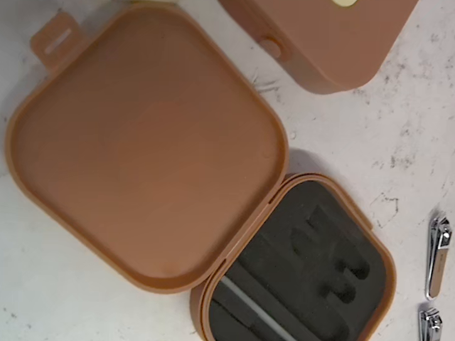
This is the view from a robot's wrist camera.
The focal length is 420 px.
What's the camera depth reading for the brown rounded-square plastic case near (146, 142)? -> 7.9in
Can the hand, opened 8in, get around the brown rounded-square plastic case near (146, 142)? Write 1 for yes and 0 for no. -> 1
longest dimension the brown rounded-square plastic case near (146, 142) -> 9.0in
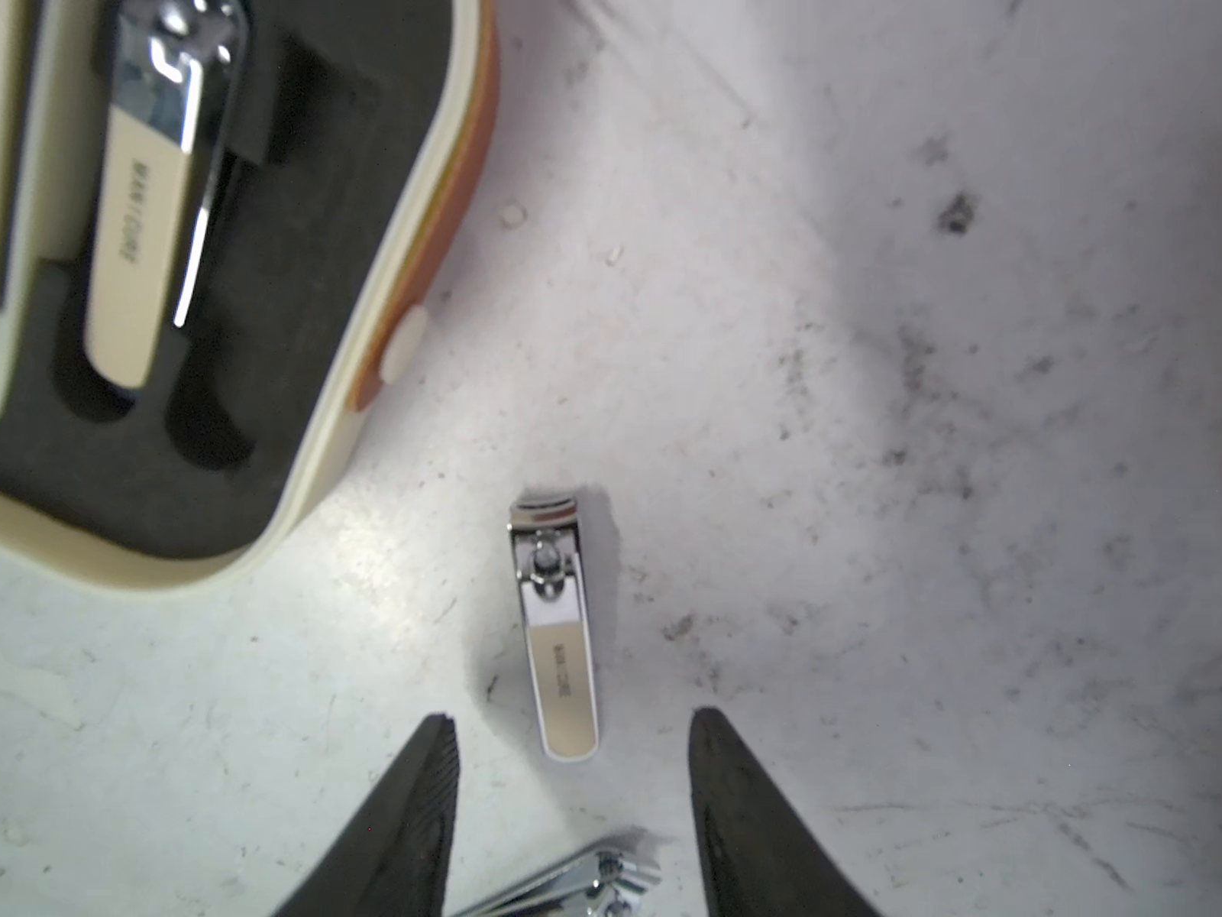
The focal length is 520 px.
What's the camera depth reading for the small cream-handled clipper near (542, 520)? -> 3.7in
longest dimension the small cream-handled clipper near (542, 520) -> 2.1in
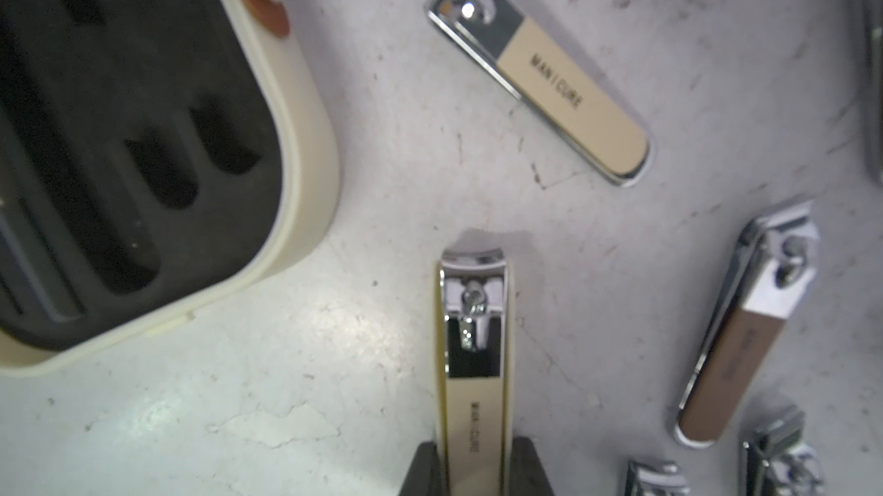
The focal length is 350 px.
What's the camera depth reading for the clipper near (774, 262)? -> 2.9in
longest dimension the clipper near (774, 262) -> 2.3in
